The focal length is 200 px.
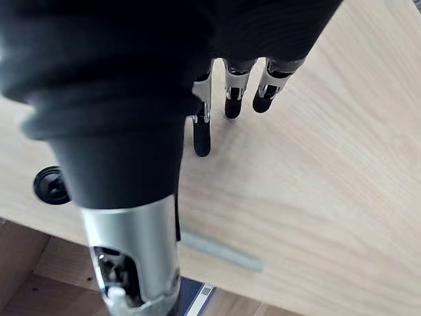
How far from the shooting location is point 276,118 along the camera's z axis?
0.735 feet

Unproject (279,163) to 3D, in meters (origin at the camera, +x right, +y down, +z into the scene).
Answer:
(0.086, -0.003, 0.227)

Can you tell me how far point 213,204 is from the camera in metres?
0.207

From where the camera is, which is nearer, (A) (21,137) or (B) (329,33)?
(A) (21,137)

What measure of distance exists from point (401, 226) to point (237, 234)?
0.869ft

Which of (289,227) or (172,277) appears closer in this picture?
(172,277)

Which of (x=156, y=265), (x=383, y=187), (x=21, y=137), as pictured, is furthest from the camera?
(x=383, y=187)

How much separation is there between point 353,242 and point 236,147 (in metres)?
0.213

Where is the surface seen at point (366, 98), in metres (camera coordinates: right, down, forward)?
(0.212, -0.089, 0.256)

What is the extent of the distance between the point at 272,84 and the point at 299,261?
0.698 ft

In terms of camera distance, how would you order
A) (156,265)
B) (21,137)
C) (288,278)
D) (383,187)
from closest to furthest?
(156,265)
(21,137)
(288,278)
(383,187)

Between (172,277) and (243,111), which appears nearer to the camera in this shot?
(172,277)

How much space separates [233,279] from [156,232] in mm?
189

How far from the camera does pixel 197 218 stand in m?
0.202

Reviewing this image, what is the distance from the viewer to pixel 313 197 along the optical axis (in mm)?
242

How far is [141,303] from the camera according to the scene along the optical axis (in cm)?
6.8

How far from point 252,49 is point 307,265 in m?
0.259

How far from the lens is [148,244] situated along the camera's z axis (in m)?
0.061

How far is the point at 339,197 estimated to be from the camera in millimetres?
254

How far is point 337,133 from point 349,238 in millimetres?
139

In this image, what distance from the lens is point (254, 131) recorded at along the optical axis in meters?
0.217

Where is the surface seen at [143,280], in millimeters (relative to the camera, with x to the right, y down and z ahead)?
(-20, 37, 64)

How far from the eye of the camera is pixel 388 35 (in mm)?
262
